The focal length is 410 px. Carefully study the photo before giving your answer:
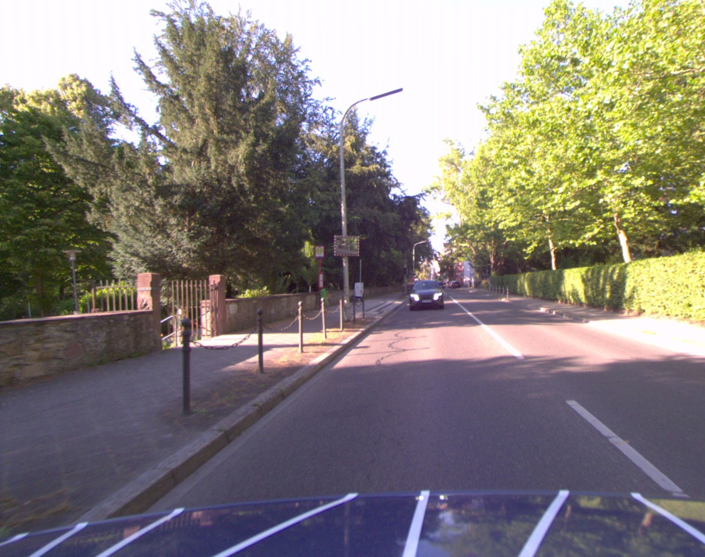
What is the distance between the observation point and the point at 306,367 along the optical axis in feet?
26.1

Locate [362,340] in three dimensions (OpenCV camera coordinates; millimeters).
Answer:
(403, 1822, 12148)

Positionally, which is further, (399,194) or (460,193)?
(460,193)

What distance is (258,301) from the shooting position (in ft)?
46.4

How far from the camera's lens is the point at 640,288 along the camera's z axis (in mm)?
12756

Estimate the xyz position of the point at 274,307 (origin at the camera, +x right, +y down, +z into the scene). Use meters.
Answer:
(-2.60, 1.05, 15.35)

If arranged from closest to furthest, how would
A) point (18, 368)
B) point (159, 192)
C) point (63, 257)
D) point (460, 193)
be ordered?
point (18, 368) → point (159, 192) → point (63, 257) → point (460, 193)

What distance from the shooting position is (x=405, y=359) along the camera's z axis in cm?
875

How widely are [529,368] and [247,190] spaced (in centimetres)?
870

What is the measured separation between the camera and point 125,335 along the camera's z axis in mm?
8416

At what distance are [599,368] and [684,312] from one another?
6.42 metres

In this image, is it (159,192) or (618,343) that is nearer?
(618,343)

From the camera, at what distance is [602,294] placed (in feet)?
52.3

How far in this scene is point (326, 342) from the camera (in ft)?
36.0

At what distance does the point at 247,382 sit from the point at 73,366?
9.05ft

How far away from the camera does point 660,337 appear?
9.03 metres

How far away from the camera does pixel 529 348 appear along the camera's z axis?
348 inches

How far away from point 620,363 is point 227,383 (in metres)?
6.89

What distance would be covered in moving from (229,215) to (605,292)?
14608 millimetres

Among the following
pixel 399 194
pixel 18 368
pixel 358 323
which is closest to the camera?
pixel 18 368

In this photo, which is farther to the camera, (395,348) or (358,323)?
(358,323)

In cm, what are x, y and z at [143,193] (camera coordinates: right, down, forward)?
(-530, -223, 1204)

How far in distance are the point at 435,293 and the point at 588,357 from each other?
1448cm
